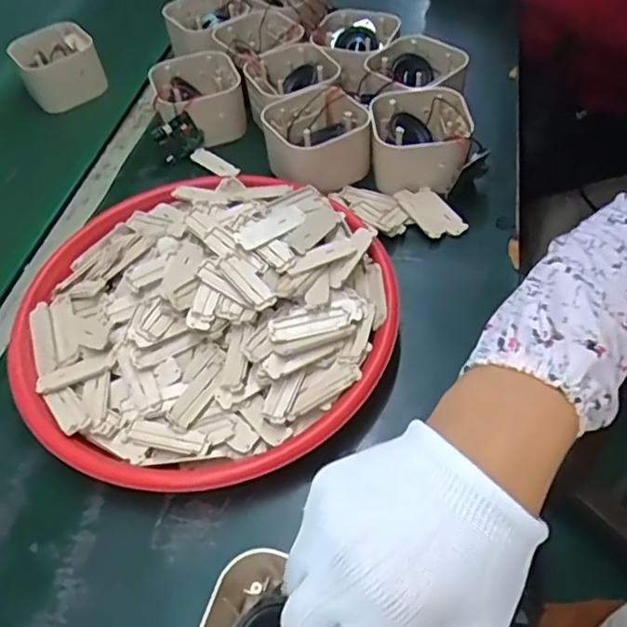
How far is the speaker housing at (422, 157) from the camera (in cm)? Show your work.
Opposite edges: (437, 86), (437, 193)
Actual size ≈ 10.1 cm
Size in pixels = 193 − 86 = 107 px
Focal length ≈ 600 px
Distance from the camera = focal length × actual size ÷ size in pixels = 600 × 10.1 ÷ 107 = 56.6 cm
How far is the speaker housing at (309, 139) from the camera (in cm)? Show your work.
Opposite edges: (264, 137), (370, 137)
Actual size ≈ 10.4 cm
Size in pixels = 370 − 264 = 106 px
Distance from the camera = focal length × actual size ÷ size in pixels = 600 × 10.4 ÷ 106 = 58.9 cm
